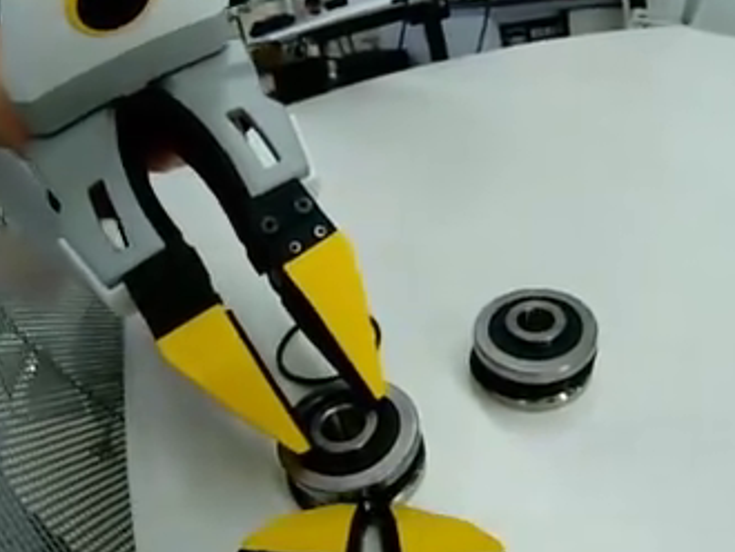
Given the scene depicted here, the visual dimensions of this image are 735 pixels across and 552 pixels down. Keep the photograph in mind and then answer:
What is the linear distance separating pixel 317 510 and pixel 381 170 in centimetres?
26.9

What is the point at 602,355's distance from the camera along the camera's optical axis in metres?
0.152

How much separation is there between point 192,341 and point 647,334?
0.508 feet

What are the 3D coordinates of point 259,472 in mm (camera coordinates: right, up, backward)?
(-36, -65, -143)

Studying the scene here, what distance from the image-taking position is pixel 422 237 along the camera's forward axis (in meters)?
0.245

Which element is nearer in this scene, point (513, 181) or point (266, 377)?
point (266, 377)

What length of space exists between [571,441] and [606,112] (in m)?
0.339

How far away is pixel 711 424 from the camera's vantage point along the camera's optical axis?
115 mm

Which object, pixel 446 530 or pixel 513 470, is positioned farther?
pixel 513 470

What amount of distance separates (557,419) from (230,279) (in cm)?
18.1

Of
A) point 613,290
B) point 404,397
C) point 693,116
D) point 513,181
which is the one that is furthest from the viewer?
point 693,116

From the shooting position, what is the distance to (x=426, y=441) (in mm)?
141

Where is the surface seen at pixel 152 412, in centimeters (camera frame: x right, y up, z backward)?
(-8.9, -5.7, -17.4)

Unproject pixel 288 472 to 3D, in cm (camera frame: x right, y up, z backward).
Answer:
(-2.2, -5.5, -12.3)

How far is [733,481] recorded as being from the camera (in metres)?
0.097

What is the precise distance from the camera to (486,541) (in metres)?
0.081

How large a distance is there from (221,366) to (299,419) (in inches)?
1.07

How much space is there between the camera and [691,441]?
11.3cm

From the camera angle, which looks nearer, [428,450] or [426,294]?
[428,450]

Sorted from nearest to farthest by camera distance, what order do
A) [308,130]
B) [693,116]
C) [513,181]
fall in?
[513,181]
[693,116]
[308,130]

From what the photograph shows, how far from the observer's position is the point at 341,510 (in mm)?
100

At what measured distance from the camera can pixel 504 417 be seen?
14.2 centimetres

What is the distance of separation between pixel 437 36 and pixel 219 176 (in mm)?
772
